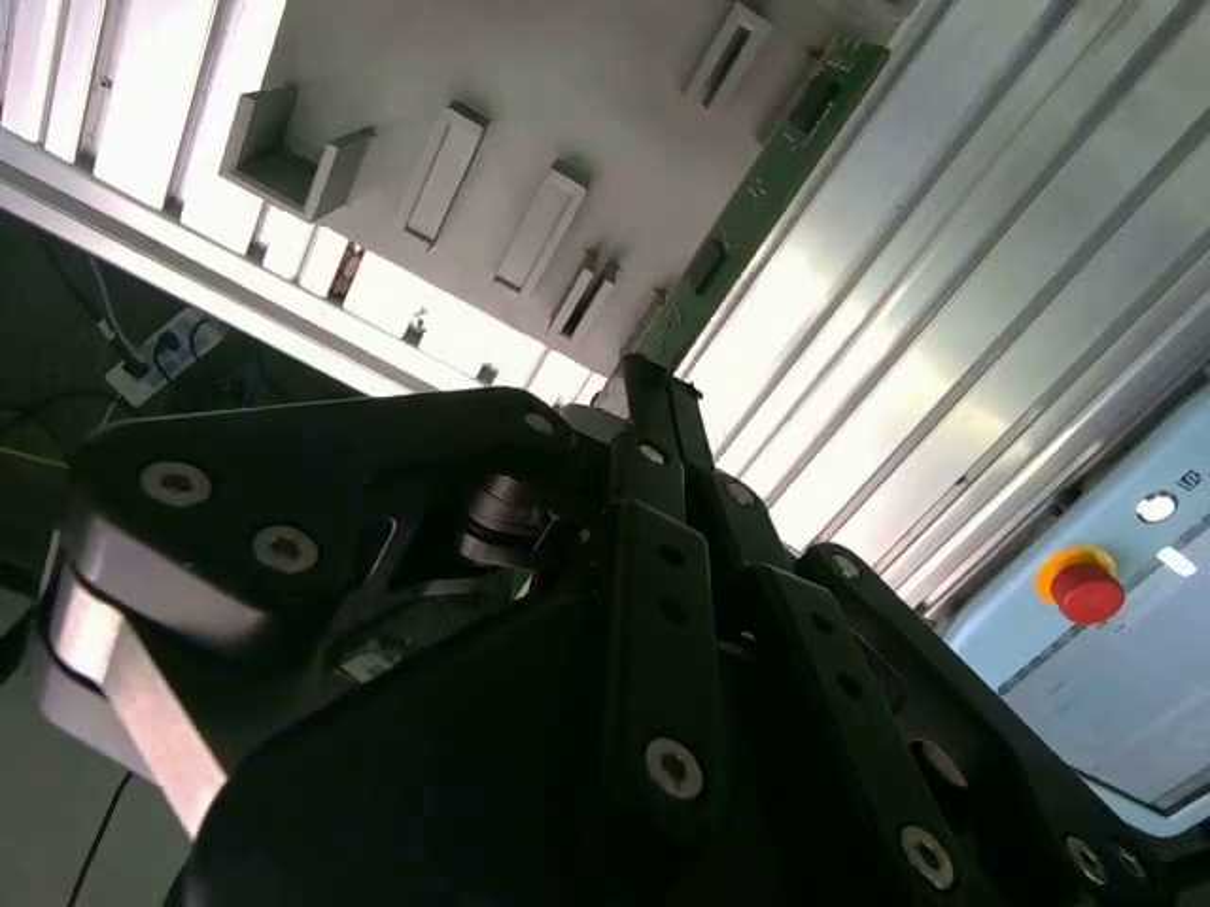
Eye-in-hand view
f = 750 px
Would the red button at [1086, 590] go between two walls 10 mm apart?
no
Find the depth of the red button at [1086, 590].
0.350 m
